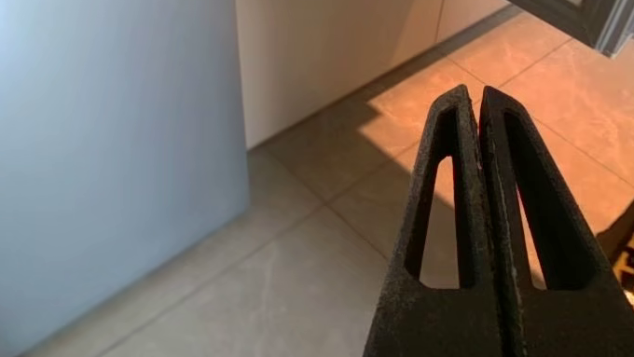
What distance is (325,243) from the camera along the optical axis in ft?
4.087

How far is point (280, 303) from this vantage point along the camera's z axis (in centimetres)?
117.1

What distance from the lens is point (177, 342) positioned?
113.2cm

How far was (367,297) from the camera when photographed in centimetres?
116.8

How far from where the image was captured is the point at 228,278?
1205 mm

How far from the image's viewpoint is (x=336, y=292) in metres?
1.183

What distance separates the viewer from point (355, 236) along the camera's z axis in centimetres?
125.4

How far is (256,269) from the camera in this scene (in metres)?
1.214

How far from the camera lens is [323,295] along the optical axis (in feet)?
3.865
